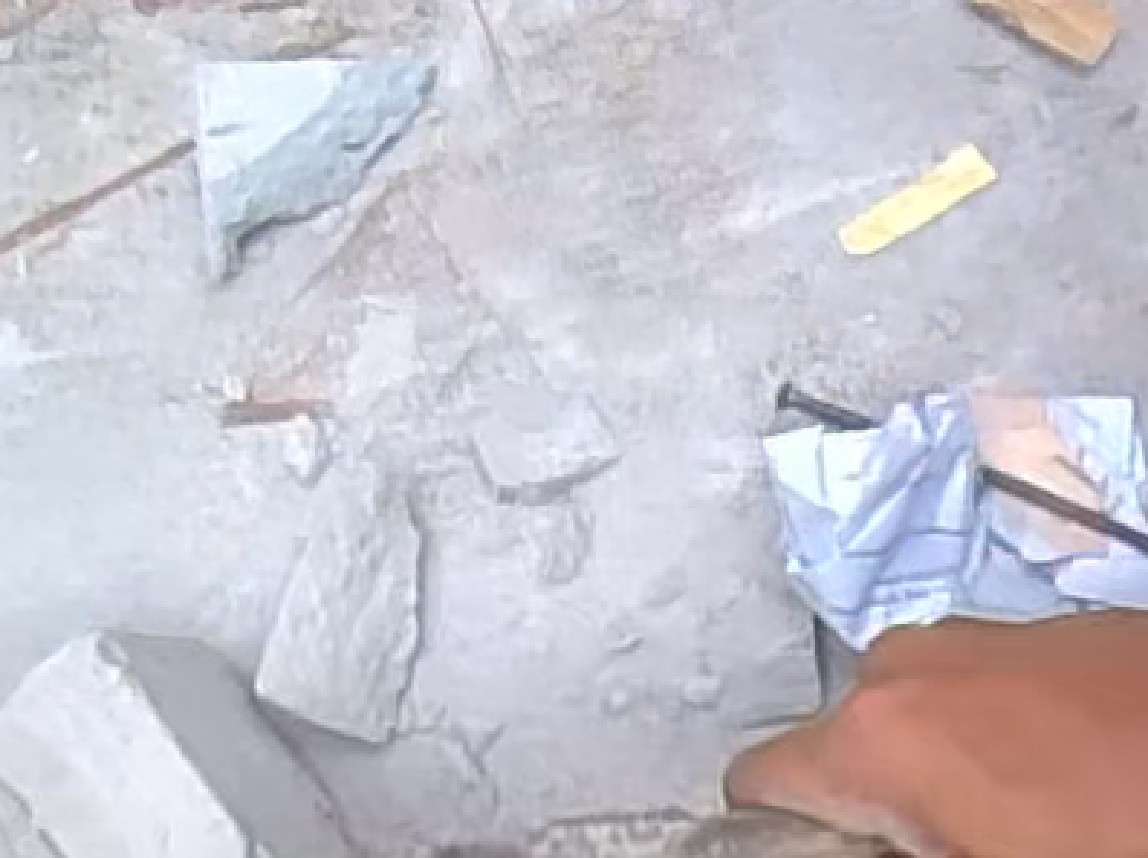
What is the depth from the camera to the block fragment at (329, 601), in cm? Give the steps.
Edges: (393, 472), (316, 731)
Real size across the line of sight: about 8.4 cm
Size in pixels = sqrt((393 - 316)^2 + (731 - 472)^2) = 270 px
Focal length: about 1820 px
Distance from the camera = focal length * real size / size in pixels = 1820 * 8.4 / 270 = 56.6 cm
